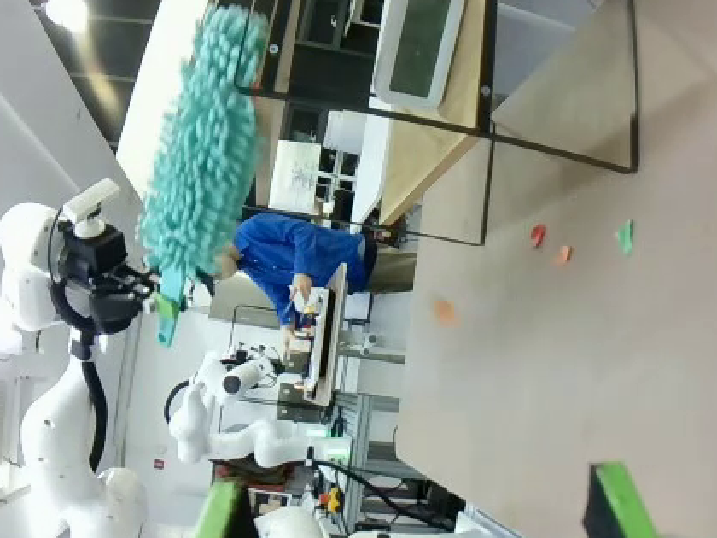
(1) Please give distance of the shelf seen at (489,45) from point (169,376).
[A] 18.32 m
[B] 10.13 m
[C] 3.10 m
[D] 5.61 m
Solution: D
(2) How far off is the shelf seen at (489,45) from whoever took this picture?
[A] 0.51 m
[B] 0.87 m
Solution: A
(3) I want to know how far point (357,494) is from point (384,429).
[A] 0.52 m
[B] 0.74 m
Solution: A
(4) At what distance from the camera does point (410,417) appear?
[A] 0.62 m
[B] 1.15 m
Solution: B
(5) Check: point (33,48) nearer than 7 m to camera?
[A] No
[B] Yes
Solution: B
